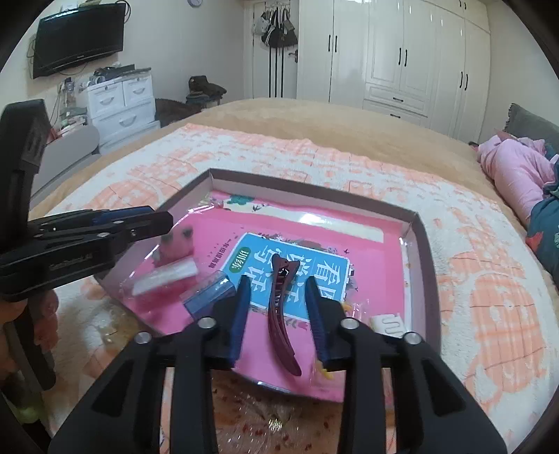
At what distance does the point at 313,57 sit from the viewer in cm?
184.2

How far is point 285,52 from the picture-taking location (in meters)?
2.234

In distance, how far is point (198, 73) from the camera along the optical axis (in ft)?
6.082

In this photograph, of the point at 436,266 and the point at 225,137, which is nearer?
the point at 436,266

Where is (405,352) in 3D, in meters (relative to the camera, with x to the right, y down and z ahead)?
(0.045, 0.043, 0.056)

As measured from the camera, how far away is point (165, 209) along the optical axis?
9.39 inches

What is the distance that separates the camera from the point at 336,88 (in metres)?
2.009

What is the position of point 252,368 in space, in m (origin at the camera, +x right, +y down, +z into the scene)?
(-0.019, 0.105, 0.138)

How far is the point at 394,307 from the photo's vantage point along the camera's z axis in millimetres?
176

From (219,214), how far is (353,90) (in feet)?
8.111

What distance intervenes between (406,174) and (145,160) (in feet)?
1.998

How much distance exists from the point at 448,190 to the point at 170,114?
1753 mm

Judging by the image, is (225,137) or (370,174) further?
(225,137)

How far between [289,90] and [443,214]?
119.13 inches

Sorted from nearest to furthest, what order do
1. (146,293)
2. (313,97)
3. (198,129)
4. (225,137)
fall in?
(146,293) → (225,137) → (198,129) → (313,97)

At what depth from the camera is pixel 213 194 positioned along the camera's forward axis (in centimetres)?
31.3

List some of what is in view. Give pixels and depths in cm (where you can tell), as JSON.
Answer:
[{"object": "dark red hair clip", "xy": [281, 314], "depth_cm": 15.0}, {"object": "blue clear case", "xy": [209, 295]}, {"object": "shallow cardboard box", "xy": [424, 244], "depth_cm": 19.8}]

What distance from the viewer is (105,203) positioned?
0.976 ft
